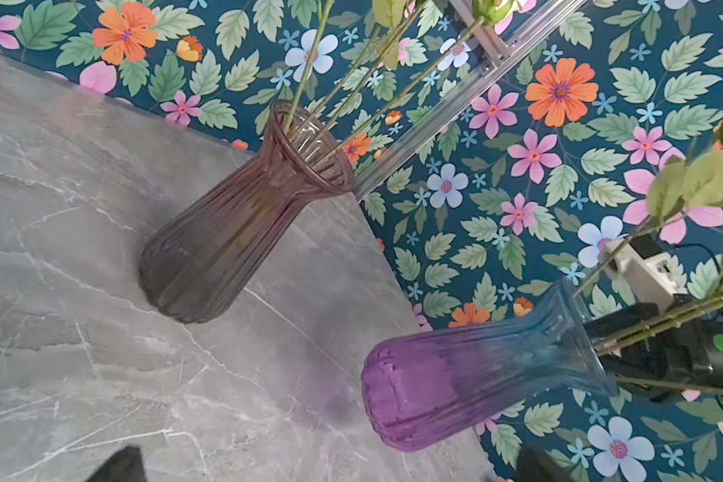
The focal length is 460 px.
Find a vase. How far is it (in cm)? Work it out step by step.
Location: (206, 253)
Endpoints: (160, 311), (328, 131)
Apparent span = sqrt((328 - 160)^2 + (311 - 131)^2) = 246 px
Real span ≈ 23.1 cm
Depth = focal length * real span / apparent span = 460 * 23.1 / 246 = 43.2 cm
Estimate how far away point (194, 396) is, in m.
0.428
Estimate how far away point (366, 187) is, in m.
1.094
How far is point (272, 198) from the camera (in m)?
0.401
